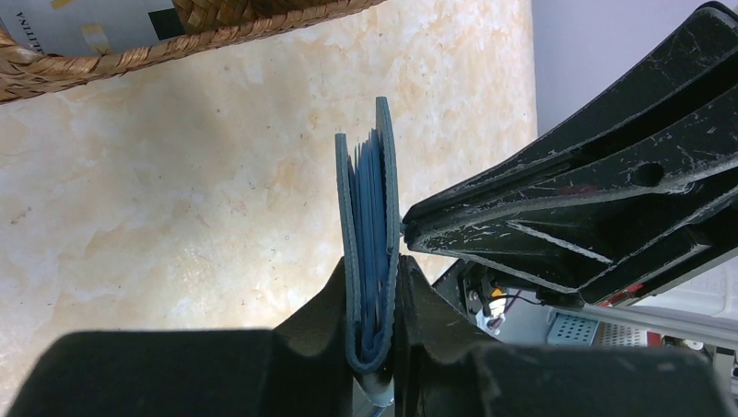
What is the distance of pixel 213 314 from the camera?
0.795 ft

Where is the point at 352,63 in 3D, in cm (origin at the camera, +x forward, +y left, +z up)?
(32.2, 1.3, 11.7)

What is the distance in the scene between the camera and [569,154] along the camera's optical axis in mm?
137

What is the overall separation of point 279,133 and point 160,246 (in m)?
0.10

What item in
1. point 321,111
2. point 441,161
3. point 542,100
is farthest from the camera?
point 542,100

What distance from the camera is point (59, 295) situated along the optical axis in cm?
18.3

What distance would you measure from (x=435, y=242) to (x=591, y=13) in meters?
0.67

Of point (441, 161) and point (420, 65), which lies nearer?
point (420, 65)

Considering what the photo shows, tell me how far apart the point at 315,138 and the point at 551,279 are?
0.19 metres

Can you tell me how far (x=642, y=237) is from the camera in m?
0.14

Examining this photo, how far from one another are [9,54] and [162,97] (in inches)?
4.15

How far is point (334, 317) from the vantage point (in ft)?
0.29

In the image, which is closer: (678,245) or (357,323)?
(357,323)

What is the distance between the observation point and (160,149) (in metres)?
0.21

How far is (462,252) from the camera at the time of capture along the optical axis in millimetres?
156

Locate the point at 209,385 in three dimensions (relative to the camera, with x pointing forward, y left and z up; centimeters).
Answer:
(3.1, 1.3, -1.4)

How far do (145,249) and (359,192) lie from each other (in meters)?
0.15

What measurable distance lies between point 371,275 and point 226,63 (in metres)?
0.19

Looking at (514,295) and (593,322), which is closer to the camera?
(514,295)

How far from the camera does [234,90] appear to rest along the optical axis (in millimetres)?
244

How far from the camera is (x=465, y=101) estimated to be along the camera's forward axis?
0.48 m

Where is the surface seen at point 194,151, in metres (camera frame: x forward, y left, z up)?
(0.227, 0.098, 0.032)

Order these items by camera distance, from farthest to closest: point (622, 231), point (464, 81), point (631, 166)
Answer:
point (464, 81) → point (622, 231) → point (631, 166)
